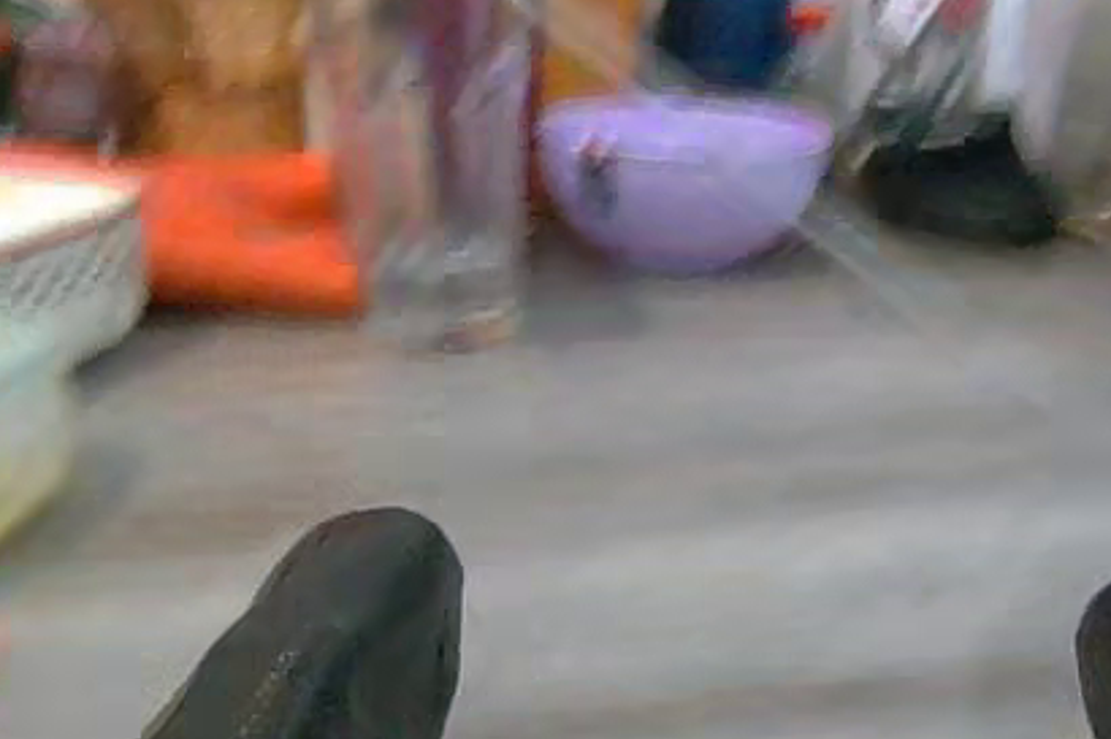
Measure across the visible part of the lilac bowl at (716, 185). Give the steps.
Real size ≈ 12.3 cm
Edges: (548, 185), (816, 185)
Size in the image = 816 − 548 = 268 px
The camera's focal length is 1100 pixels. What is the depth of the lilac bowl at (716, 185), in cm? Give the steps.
Depth = focal length × real size ÷ size in the image = 1100 × 12.3 ÷ 268 = 50.5 cm
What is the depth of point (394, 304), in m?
0.406
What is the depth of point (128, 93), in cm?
54.9
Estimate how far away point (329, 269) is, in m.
0.427
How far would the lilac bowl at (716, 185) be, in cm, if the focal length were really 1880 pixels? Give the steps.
Depth = focal length × real size ÷ size in the image = 1880 × 12.3 ÷ 268 = 86.3 cm
